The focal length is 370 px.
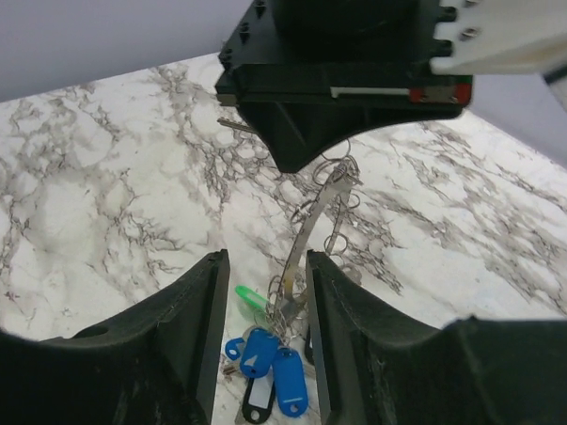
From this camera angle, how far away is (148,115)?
529 mm

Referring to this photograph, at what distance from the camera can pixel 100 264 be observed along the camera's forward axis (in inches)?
13.75

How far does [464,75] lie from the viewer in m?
0.121

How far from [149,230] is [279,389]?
0.693 ft

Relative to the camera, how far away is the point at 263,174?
0.450 m

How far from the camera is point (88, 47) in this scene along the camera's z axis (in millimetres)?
610

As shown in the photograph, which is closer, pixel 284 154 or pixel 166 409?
pixel 166 409

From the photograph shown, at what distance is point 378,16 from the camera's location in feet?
0.409

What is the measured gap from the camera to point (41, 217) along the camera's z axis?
1.269ft

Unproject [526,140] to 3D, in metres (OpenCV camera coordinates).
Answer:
(0.348, -0.103, 0.526)

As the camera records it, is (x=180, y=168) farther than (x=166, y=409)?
Yes

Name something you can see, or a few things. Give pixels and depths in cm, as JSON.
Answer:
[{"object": "blue keys", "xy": [259, 354], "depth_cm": 26.4}]

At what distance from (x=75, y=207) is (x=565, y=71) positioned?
0.428 metres

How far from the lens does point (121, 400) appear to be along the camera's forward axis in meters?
0.056

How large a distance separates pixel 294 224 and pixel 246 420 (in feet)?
0.643

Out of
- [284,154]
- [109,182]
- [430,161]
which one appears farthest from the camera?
[430,161]

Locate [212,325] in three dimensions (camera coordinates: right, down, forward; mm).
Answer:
(-22, 36, 115)

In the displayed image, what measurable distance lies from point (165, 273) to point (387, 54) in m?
0.289
